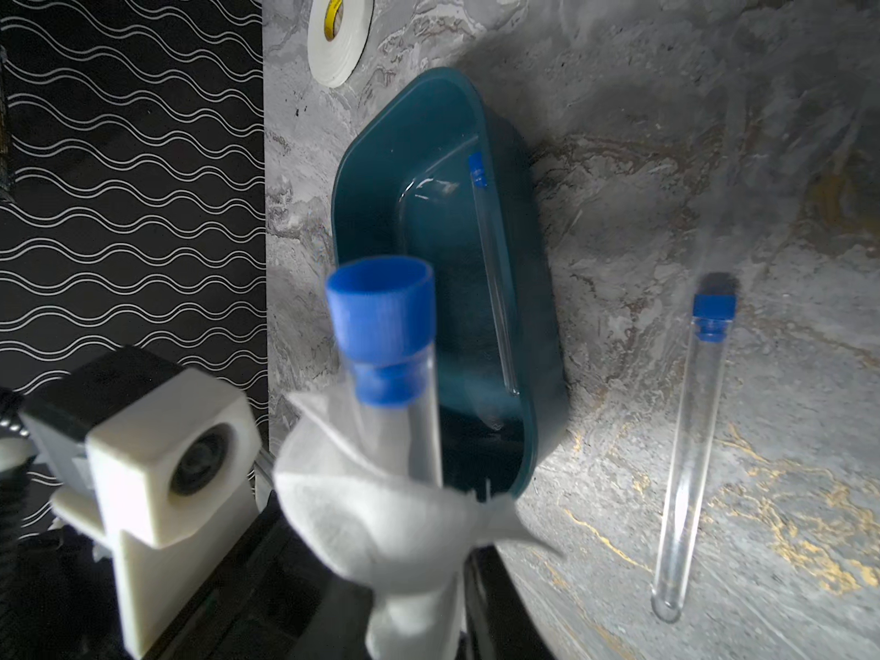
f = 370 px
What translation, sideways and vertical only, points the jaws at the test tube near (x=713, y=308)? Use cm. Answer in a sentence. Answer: To point right at the test tube near (x=713, y=308), I need to shift 12.9 cm right and 1.9 cm up.
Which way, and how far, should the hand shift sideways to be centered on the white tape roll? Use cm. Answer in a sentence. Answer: For the fingers to line up with the white tape roll, the hand should shift 10.2 cm left.
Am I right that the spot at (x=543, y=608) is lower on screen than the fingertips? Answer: Yes.
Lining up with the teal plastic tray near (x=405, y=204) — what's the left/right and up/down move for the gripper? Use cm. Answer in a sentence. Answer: Relative to where the gripper currently aims, the teal plastic tray lies 2.3 cm left and 2.9 cm up.
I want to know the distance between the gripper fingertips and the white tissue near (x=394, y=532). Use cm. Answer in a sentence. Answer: The Euclidean distance from the gripper fingertips to the white tissue near (x=394, y=532) is 2.3 cm.
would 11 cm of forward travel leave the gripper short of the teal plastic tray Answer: Yes
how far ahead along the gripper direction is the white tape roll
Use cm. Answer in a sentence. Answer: The forward offset of the white tape roll from the gripper's fingertips along the tool axis is 41.0 cm.
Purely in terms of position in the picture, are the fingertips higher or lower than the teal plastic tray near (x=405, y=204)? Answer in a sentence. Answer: The fingertips are lower in the picture.
